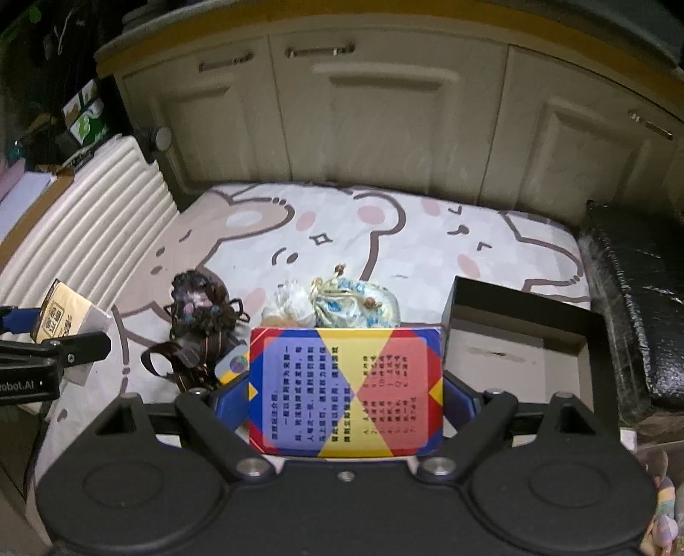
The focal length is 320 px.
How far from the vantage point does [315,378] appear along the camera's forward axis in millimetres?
122

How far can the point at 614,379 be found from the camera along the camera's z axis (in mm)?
232

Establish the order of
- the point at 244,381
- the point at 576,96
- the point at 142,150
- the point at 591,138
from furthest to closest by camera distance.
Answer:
the point at 142,150 > the point at 591,138 > the point at 576,96 > the point at 244,381

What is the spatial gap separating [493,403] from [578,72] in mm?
486

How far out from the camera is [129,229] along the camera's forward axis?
0.446 meters

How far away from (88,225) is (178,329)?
256 millimetres

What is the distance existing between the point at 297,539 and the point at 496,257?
466 millimetres

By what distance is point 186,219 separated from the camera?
21.22 inches

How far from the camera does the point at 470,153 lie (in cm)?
44.9

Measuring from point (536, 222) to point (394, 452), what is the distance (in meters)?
0.511

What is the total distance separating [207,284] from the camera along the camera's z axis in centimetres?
33.7

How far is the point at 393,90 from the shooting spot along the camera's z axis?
39.7 centimetres

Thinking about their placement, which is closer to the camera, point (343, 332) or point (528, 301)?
point (343, 332)

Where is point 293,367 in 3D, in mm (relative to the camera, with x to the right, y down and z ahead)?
(-22, 29, 124)

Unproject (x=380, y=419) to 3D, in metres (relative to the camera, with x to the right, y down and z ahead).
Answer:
(0.012, 0.048, 0.118)

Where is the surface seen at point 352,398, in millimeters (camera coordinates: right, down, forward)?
(1, 40, 120)

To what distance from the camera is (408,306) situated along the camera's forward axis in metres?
0.385

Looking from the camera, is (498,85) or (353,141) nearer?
(498,85)

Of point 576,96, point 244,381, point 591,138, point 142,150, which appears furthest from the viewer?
point 142,150

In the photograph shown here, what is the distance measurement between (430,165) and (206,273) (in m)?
0.396

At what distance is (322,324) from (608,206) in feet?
1.675

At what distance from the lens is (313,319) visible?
342mm

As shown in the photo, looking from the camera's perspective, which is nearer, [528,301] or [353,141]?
[528,301]
